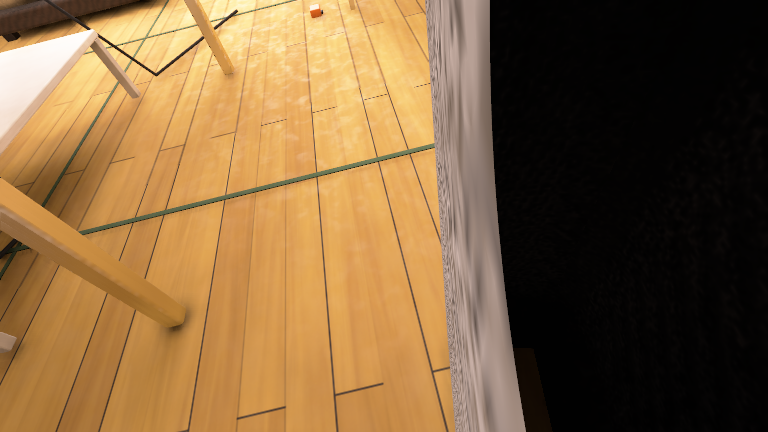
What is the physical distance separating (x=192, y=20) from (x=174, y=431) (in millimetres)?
2014

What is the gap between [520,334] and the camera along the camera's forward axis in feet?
1.97

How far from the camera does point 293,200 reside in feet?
2.95

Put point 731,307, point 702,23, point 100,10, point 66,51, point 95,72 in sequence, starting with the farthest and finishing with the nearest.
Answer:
point 100,10
point 95,72
point 66,51
point 731,307
point 702,23

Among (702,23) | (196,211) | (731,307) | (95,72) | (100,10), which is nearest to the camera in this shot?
(702,23)

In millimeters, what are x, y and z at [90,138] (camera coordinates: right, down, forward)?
(-1057, -279, 1267)

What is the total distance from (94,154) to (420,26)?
1267 millimetres

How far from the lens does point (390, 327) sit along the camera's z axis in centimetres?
64.9

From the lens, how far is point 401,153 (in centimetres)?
93.7

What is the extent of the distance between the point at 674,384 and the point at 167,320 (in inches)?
31.52

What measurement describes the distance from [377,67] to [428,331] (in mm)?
964

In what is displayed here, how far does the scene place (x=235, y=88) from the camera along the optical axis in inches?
52.09

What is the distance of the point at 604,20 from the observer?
0.26 m

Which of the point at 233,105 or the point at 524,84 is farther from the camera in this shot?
the point at 233,105

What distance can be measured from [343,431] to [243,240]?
485mm

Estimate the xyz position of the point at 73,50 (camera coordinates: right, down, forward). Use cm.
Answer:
(-96.4, -51.4, 109.1)

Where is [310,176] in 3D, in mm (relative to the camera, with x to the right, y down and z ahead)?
(-196, -106, 939)

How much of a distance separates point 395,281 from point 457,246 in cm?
65.9

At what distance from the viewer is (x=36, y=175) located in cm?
117.2

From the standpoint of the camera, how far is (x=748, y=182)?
25.2 cm

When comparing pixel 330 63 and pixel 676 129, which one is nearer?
pixel 676 129

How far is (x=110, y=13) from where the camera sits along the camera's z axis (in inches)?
86.78

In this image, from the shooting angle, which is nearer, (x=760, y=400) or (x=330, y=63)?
(x=760, y=400)
